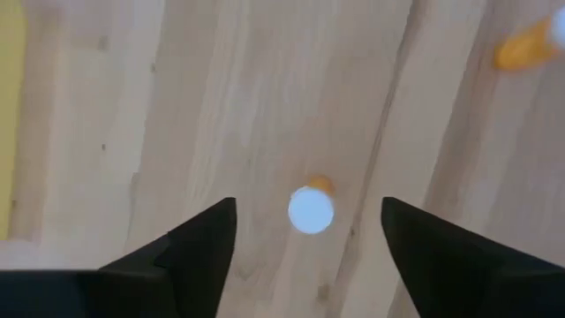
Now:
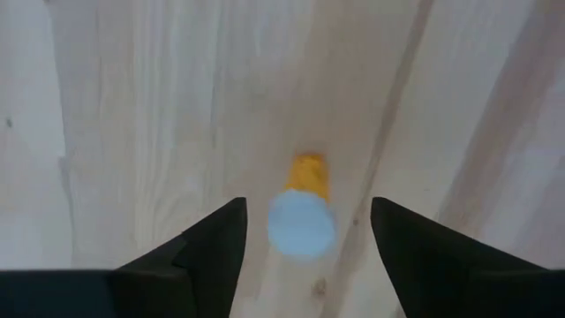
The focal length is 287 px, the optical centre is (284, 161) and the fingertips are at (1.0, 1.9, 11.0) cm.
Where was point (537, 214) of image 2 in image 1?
[489, 231]
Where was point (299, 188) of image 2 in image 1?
[311, 186]
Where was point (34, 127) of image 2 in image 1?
[120, 151]
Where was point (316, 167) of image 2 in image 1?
[323, 181]
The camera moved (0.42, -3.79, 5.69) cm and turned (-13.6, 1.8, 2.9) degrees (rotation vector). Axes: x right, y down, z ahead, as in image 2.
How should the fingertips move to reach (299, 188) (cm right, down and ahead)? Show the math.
Match in image 1: (311, 186)
Lens distortion: small
With the camera's turn undone = (311, 186) rotated by (13.6, -1.8, -2.9) degrees = (302, 116)
Disparity in y = 116 - 188 = -72 px
Pixels from centre = 116 - 161 = -45 px
Depth = (focal length * move down - pixels from centre * move ahead) / disparity = (287 * (-3.79) - (-45) * 5.69) / (-72) = (-1087.73 - (-256.05)) / (-72) = -831.68 / (-72) = 11.6 cm
Right of the camera = (x - centre x) * depth / focal length = (299 - 284) * 11.6 / 287 = 0.6 cm
Down from the camera = (y - centre y) * depth / focal length = (188 - 161) * 11.6 / 287 = 1.1 cm
From the fingertips = (right, down, depth) - fingertips = (0.6, 1.1, 11.6) - (1.0, 1.9, 11.0) = (-0.4, -0.8, 0.6) cm
Would closing now pinch that exact spot? maybe
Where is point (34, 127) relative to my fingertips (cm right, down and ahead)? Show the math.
Match in image 1: (120, 151)
Lens distortion: small
With the camera's turn undone = (120, 151) rotated by (13.6, -1.8, -2.9) degrees = (100, 89)
Disparity in x = 100 - 34 = 66 px
Pixels from centre = 100 - 284 = -184 px
Depth = (focal length * move right - pixels from centre * move ahead) / disparity = (287 * 0.42 - (-184) * 5.69) / 66 = (120.54 - (-1046.96)) / 66 = 1167.5 / 66 = 17.7 cm
Right of the camera ~ -15.6 cm
Down from the camera ~ -2.1 cm
From the fingertips = (right, down, depth) - fingertips = (-15.6, -2.1, 17.7) - (1.0, 1.9, 11.0) = (-16.6, -4.0, 6.7) cm
Would closing now pinch that exact spot? no
